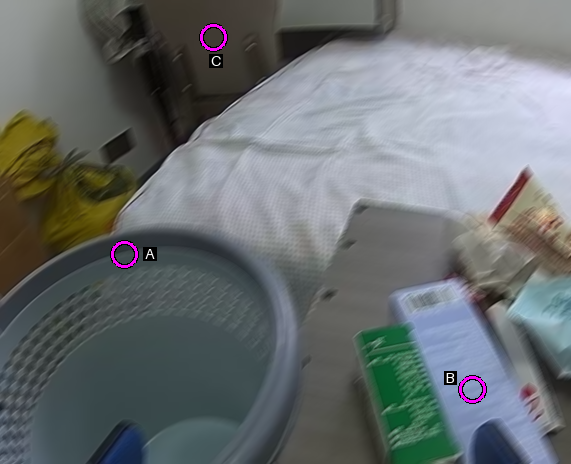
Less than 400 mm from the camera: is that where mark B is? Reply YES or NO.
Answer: YES
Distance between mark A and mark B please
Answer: 291 mm
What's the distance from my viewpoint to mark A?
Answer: 337 mm
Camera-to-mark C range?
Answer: 1198 mm
